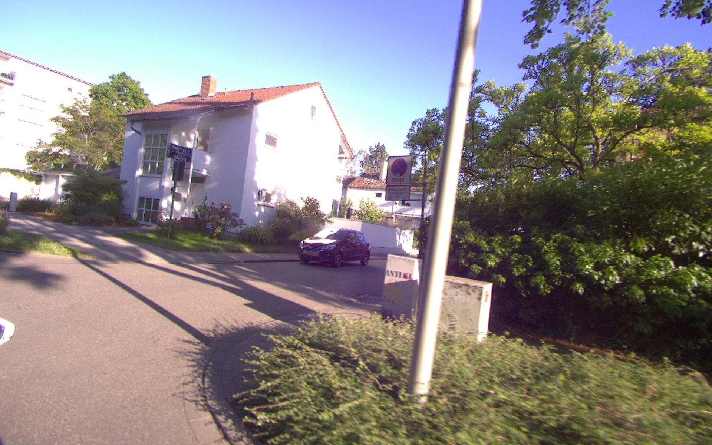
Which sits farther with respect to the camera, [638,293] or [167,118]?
[167,118]

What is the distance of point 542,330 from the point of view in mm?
6231

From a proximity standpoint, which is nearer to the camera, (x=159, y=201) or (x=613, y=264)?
(x=613, y=264)

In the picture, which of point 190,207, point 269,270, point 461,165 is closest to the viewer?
point 461,165

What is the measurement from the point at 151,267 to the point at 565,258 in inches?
356

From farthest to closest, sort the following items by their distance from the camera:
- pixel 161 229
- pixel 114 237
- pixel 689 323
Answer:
1. pixel 161 229
2. pixel 114 237
3. pixel 689 323

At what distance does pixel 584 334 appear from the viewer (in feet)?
19.4

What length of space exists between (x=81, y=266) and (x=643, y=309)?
10.6 m

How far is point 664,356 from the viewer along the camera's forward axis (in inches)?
211

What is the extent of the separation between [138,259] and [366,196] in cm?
3703

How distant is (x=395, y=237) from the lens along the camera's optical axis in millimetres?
27073

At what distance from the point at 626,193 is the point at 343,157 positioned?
21563mm

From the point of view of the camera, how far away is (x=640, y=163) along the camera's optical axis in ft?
18.9

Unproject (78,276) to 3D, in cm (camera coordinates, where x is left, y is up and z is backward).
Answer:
(529, -80, -694)

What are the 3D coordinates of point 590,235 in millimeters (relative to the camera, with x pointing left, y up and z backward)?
(-3710, -42, -5820)

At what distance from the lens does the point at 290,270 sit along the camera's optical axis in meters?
11.9

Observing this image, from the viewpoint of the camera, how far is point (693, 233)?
5.54 m

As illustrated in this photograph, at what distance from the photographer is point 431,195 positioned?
347 inches

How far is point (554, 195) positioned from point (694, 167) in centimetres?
199

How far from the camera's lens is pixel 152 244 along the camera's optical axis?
1252 centimetres

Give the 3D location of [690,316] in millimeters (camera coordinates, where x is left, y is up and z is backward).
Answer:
(-4561, -1108, -5011)

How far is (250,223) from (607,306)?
52.5 feet

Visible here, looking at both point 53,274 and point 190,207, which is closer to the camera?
point 53,274
